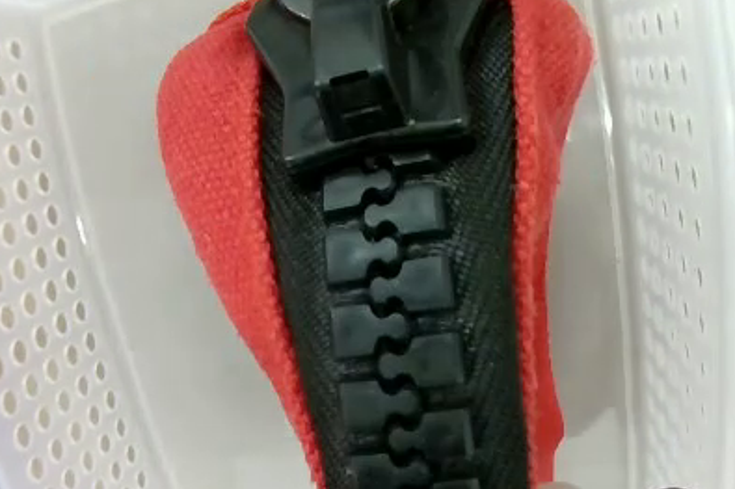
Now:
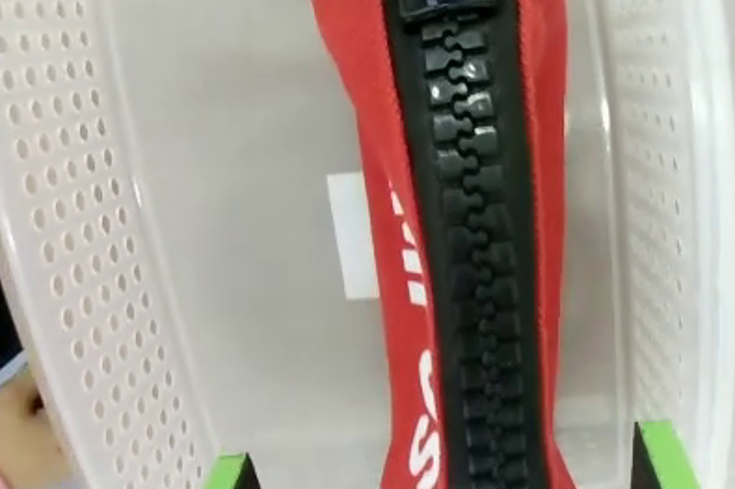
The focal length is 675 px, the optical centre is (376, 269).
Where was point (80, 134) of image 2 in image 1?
[27, 226]
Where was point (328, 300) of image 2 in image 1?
hidden
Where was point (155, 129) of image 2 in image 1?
[111, 214]
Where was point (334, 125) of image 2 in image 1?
hidden
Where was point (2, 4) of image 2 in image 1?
out of view
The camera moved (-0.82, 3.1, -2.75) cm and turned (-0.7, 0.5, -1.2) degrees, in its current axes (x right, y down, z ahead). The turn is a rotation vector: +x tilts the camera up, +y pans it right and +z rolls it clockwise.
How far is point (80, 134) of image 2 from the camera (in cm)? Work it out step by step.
Match in image 1: (27, 226)
Lens distortion: too large to triangulate
Depth ≈ 23.0 cm
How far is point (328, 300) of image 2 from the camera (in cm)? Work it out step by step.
Match in image 1: hidden, so can't triangulate
Depth ≈ 26.6 cm
